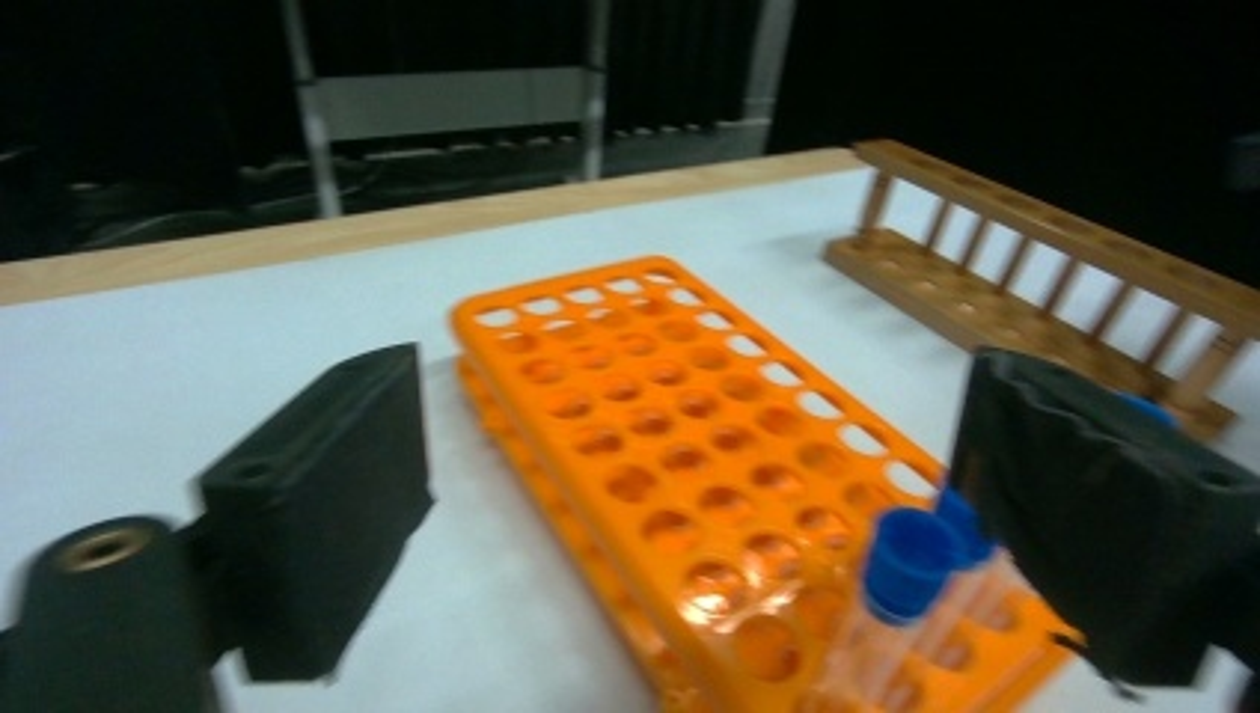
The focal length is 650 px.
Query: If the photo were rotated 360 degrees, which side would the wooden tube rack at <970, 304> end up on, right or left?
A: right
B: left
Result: A
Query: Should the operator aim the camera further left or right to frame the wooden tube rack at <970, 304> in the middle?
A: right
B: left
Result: A
